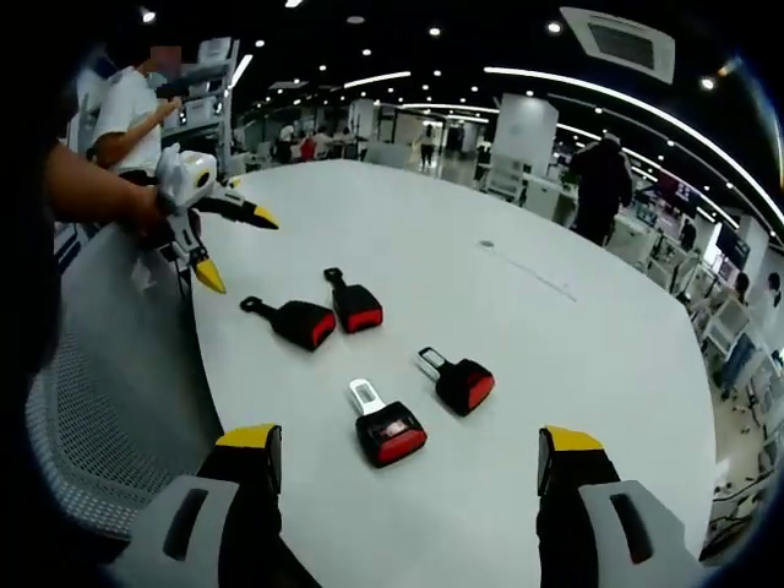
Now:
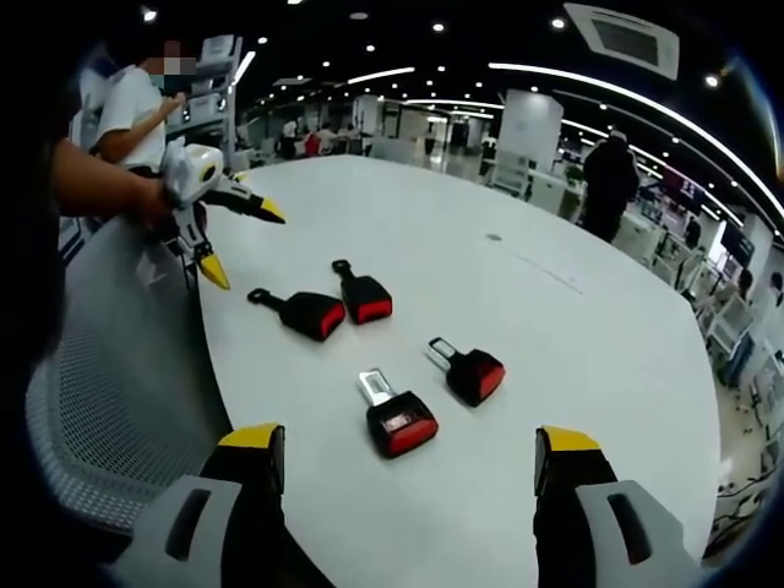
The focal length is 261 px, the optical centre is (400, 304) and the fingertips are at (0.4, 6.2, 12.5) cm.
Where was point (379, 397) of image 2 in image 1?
[368, 407]
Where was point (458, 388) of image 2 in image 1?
[447, 398]
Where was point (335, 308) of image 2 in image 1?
[325, 317]
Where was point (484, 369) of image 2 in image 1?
[473, 379]
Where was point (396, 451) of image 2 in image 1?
[385, 460]
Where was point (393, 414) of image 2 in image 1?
[383, 423]
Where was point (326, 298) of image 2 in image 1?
[317, 307]
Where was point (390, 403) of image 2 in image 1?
[379, 413]
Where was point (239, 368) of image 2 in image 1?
[232, 376]
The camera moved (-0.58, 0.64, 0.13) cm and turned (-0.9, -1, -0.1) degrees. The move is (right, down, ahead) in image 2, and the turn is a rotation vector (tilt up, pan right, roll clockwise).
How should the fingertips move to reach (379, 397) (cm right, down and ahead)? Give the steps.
Match in image 1: (368, 407)
Lens distortion: small
With the camera's turn undone = (368, 407) rotated by (0.9, 1, 0.1) degrees = (373, 402)
Parallax in x = 373 − 379 = -6 px, too small to triangulate
Estimated depth ≈ 24.7 cm
Right of the camera ≈ -2.1 cm
Down from the camera ≈ 9.2 cm
From the fingertips = (right, down, depth) − fingertips = (-2.1, 9.2, 24.7) − (0.4, 6.2, 12.5) = (-2.5, 3.0, 12.2) cm
If I closed now, would that point be between the fingertips? no
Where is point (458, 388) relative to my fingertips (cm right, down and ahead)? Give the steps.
Match in image 1: (447, 398)
Lens distortion: small
With the camera's turn undone = (447, 398) rotated by (0.9, 1, 0.1) degrees = (451, 394)
Parallax in x = 451 − 458 = -7 px, too small to triangulate
Estimated depth ≈ 25.3 cm
Right of the camera ≈ 6.0 cm
Down from the camera ≈ 8.6 cm
From the fingertips = (right, down, depth) − fingertips = (6.0, 8.6, 25.3) − (0.4, 6.2, 12.5) = (5.6, 2.4, 12.8) cm
If I closed now, would that point be between the fingertips? no
